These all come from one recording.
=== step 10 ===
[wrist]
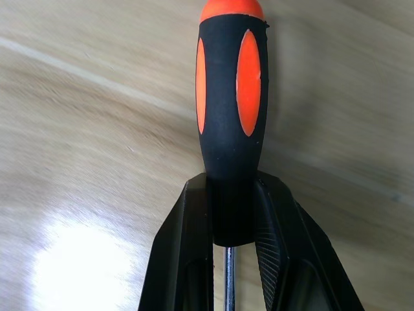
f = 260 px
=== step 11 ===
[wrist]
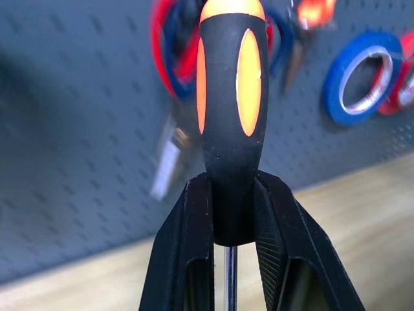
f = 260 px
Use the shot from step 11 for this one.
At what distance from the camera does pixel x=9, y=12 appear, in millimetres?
166 mm
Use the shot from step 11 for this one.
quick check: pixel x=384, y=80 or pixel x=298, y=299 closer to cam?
Pixel x=298, y=299
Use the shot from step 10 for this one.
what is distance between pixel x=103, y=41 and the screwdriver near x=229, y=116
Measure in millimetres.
68 mm
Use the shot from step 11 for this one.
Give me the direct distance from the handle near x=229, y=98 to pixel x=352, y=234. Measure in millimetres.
366 mm
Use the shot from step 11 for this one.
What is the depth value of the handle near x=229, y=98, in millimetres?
79 mm
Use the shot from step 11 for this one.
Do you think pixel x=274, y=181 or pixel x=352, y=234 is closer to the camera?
Pixel x=274, y=181
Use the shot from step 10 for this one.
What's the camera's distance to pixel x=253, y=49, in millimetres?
80 mm
